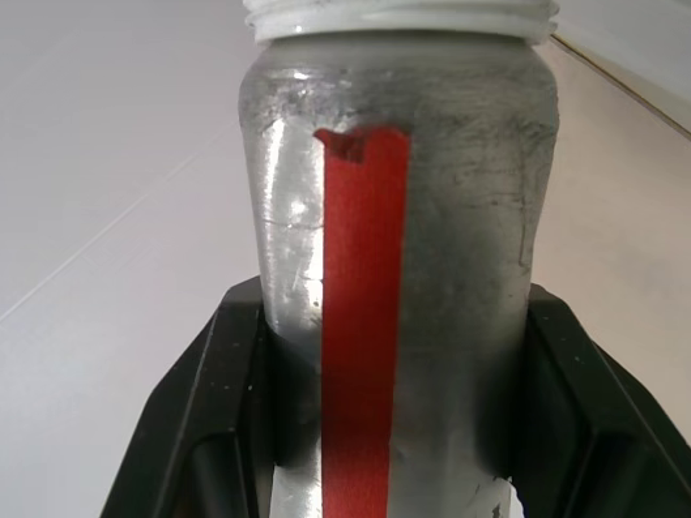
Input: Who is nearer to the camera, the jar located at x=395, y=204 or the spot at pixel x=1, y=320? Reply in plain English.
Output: Pretty sure it's the jar located at x=395, y=204.
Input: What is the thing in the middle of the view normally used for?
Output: Storing things inside
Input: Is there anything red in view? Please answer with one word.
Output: Yes
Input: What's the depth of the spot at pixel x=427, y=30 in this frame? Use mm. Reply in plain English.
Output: Depth: 60mm.
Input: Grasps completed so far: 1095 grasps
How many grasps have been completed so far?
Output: So far, 1095 grasps have been completed.
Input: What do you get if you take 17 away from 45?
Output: Taking 17 away from 45 leaves 28.
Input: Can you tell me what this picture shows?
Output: A silvery container with a red stripe down its front and a white top is held between two black gripper fingers.
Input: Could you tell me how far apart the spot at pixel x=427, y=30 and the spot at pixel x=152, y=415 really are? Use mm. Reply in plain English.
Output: approx 56mm
